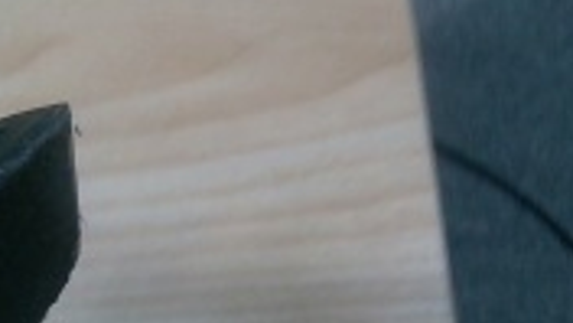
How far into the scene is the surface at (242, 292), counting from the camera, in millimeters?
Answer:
Looks like 139 millimeters.
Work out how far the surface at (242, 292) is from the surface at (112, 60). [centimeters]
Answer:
Approximately 7.5 centimeters.
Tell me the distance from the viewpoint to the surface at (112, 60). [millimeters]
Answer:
About 180 millimeters.
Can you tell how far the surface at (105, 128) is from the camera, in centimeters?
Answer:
It's roughly 16.5 centimeters from the lens.
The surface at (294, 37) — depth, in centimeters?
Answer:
It's roughly 18.4 centimeters from the lens.
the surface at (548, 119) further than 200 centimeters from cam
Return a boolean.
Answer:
false
